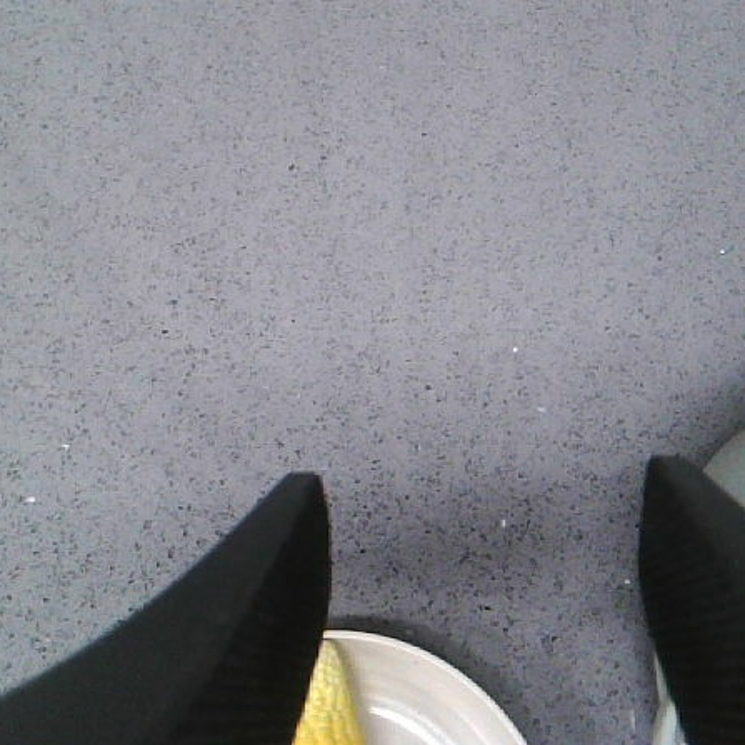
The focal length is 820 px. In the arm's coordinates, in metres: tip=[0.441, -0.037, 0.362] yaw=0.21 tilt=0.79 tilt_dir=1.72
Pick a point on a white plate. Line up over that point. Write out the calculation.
White plate: pixel (417, 700)
Going straight down, the gripper lands at: (426, 623)
Offset right in the picture ≈ -0.003 m
Offset up in the picture ≈ -0.032 m
Picture right, in the arm's axes = (cos(yaw), sin(yaw)) = (cos(0.21), sin(0.21)) = (0.978, 0.208)
Picture up, in the arm's axes = (-sin(yaw), cos(yaw)) = (-0.208, 0.978)
Move = offset right × picture right + offset up × picture up = -0.003 × (0.978, 0.208) + (-0.032) × (-0.208, 0.978) = (0.004, -0.032) m
Target = tip + move = (0.441, -0.037) + (0.004, -0.032) = (0.445, -0.069) m
Length of the move = √(0.004² + (-0.032)²) = 0.032 m
Already lined up (within 0.02 m)? 0.032 ≥ 0.02, so no
